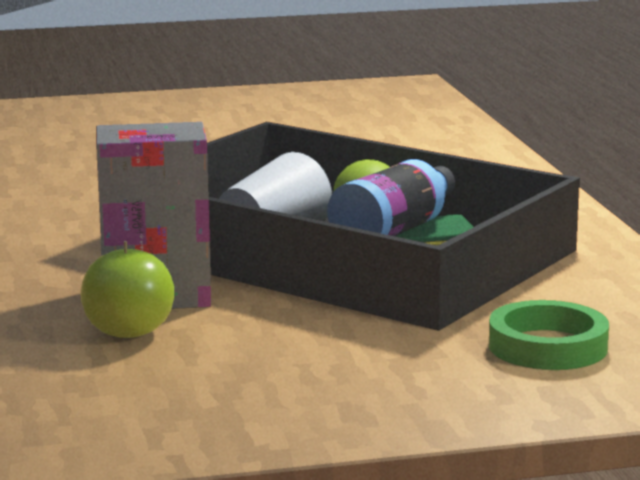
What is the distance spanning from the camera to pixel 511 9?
6.26 metres

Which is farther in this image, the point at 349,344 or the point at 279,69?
the point at 279,69

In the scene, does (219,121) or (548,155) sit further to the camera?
(548,155)

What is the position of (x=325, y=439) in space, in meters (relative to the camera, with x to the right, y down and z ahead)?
(0.004, 0.150, 1.313)

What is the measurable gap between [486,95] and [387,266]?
3.58 meters

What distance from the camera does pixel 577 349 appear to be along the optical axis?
1434 mm

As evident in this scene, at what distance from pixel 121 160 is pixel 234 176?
1.141 feet

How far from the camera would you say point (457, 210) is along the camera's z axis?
5.845 ft

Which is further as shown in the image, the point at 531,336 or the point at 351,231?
the point at 351,231

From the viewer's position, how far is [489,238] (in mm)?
1566

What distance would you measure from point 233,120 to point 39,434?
93.1 cm

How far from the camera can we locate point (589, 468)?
1324mm

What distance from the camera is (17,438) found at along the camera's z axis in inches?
51.87

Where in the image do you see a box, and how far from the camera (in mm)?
(158, 200), 1539 mm

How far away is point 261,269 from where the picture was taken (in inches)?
63.76

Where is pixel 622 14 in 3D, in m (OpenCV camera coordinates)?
(1.068, -0.796, 6.170)

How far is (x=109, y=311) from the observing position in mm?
1472

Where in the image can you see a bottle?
(392, 198)

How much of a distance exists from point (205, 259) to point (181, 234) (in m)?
0.03
